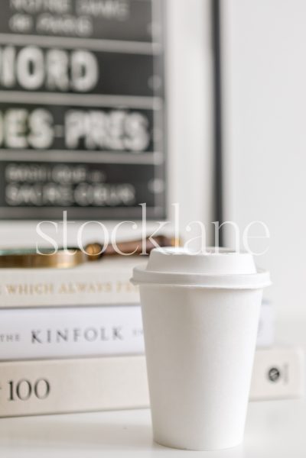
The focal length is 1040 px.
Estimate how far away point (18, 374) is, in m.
0.777
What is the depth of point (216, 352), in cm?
66.9
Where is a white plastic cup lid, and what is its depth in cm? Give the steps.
Pixel: (202, 269)
Edges: (135, 267), (268, 272)
Apparent span = sqrt((268 - 135)^2 + (272 - 267)^2) = 133 px
Physical span: about 8.6 cm
Distance = focal length * physical span / apparent span = 1040 * 8.6 / 133 = 67.2 cm
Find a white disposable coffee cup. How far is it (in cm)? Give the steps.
Pixel: (199, 343)
Edges: (199, 449), (200, 254)
Apparent span = sqrt((200 - 199)^2 + (449 - 254)^2) = 195 px
Physical span: about 12.7 cm
Distance = focal length * physical span / apparent span = 1040 * 12.7 / 195 = 67.7 cm
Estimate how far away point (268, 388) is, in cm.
82.5
